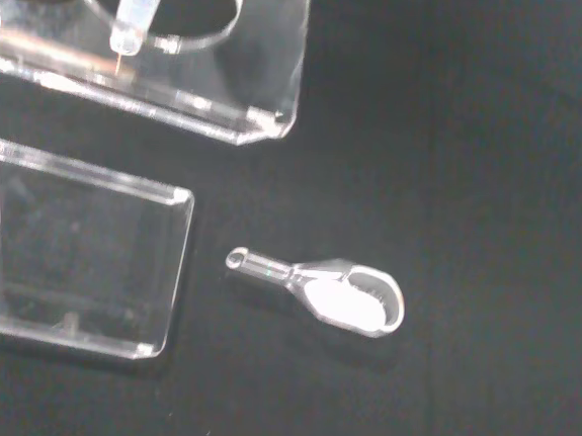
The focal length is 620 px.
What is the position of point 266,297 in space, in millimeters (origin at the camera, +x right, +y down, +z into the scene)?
(-14, 45, 347)

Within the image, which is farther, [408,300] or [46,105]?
[408,300]

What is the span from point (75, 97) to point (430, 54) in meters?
0.28

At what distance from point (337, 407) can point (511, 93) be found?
0.31 m

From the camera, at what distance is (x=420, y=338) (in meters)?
0.37

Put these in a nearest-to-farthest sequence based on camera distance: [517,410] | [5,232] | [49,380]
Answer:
[49,380], [5,232], [517,410]

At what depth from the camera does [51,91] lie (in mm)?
358

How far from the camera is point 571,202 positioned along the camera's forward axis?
47.5 cm

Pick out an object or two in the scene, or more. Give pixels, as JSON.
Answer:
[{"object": "clear scoop", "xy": [338, 293]}]

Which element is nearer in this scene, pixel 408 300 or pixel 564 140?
pixel 408 300

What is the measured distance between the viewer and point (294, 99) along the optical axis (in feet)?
0.55

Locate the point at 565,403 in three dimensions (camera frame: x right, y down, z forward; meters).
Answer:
(0.169, 0.115, 0.389)

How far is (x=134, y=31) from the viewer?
159 millimetres

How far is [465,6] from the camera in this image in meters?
0.54

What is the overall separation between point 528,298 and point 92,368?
280 mm

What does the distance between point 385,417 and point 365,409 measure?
1.2cm

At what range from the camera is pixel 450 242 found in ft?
1.36

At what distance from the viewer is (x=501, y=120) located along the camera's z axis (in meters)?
0.49
